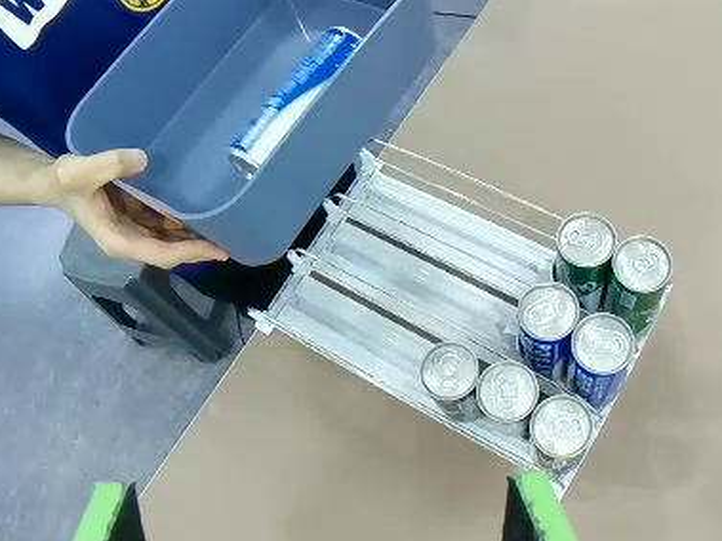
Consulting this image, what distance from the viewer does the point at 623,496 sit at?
1.987ft

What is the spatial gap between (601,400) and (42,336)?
179.2cm

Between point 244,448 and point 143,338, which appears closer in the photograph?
point 244,448

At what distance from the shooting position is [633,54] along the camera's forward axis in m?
0.789

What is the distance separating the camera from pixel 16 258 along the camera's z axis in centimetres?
209.8

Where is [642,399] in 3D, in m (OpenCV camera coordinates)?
(0.281, 0.127, 0.637)

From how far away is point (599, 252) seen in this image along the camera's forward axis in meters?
0.561

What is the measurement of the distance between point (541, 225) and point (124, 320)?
4.269 ft

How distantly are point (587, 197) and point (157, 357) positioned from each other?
4.564ft

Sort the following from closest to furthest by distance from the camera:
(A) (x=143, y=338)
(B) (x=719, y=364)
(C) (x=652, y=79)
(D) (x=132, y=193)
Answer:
1. (D) (x=132, y=193)
2. (B) (x=719, y=364)
3. (C) (x=652, y=79)
4. (A) (x=143, y=338)

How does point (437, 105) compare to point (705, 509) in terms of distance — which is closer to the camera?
point (705, 509)

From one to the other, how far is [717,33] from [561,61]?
0.721 ft

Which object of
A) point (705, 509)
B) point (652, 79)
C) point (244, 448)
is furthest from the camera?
point (652, 79)

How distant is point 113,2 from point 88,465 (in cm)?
146.7

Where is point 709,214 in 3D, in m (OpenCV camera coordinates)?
(0.384, -0.062, 0.690)

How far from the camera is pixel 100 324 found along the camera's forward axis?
1906 mm

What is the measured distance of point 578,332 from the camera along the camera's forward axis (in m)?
0.537

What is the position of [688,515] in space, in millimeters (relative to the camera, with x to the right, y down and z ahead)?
(317, 233, 581)

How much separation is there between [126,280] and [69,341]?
0.614 m

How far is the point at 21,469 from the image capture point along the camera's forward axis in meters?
1.769

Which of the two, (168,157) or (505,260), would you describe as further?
(505,260)

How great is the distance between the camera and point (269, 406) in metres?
0.733

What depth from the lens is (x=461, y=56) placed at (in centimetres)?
85.1
